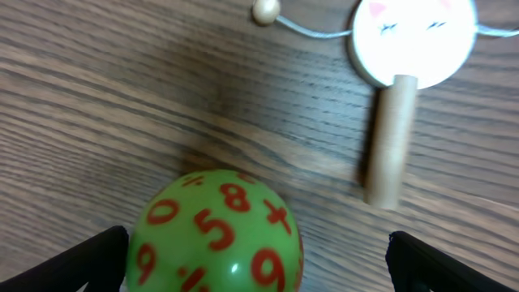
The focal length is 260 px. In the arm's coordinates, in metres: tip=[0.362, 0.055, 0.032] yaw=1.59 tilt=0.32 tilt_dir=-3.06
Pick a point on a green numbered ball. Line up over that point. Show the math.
Green numbered ball: at (216, 242)
Going straight down, the gripper lands at: (257, 239)
Offset right in the image ≈ -0.011 m
Offset up in the image ≈ 0.009 m
Image right, in the arm's axes = (cos(yaw), sin(yaw)) = (cos(1.59), sin(1.59)) = (-0.019, 1.000)
Image up, in the arm's axes = (-sin(yaw), cos(yaw)) = (-1.000, -0.019)
Move = offset right × image right + offset up × image up = -0.011 × (-0.019, 1.000) + 0.009 × (-1.000, -0.019) = (-0.009, -0.011) m
New position = tip + move = (0.362, 0.055) + (-0.009, -0.011) = (0.353, 0.044) m
Distance to move = √((-0.009)² + (-0.011)²) = 0.014 m
Lined up already (within 0.02 m)? 0.014 < 0.02, so yes
